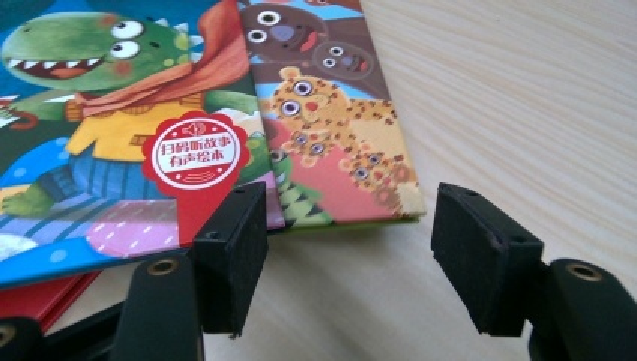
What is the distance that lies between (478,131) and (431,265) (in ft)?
0.285

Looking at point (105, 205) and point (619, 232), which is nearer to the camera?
point (105, 205)

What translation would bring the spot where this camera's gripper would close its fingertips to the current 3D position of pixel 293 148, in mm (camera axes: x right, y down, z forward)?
(-19, -19, 19)

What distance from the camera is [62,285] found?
0.344 feet

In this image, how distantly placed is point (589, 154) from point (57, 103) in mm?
252

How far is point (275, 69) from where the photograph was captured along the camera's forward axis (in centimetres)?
15.2

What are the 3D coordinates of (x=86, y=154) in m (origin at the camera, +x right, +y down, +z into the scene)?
(-0.070, -0.008, 0.098)

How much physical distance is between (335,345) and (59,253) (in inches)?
3.84

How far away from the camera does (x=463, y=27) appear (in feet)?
0.754

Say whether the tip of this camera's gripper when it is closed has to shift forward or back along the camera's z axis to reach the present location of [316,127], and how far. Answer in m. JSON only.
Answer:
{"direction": "forward", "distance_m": 0.025}

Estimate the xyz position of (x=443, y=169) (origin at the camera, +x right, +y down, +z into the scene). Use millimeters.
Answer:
(65, -6, 170)

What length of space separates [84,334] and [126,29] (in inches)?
5.48

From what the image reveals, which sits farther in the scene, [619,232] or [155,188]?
[619,232]

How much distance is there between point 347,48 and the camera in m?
0.164

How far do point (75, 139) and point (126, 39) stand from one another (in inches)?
2.53

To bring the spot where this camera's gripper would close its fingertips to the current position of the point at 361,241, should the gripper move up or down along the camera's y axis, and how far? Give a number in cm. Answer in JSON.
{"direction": "down", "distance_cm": 2.1}

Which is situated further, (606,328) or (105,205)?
(105,205)

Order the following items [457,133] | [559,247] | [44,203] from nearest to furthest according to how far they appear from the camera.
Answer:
[44,203] < [559,247] < [457,133]

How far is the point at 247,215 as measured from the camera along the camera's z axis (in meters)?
0.076

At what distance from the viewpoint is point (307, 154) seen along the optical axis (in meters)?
0.130

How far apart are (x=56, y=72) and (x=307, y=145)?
0.097 meters

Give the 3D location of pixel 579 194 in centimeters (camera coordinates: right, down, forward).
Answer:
(13.5, 0.8, 16.8)

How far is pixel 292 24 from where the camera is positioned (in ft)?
0.556

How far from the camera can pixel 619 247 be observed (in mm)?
154

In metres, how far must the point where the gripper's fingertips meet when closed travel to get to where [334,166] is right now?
0.021

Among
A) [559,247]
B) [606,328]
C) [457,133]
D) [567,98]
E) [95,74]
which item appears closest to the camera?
[606,328]

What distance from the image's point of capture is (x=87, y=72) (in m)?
0.124
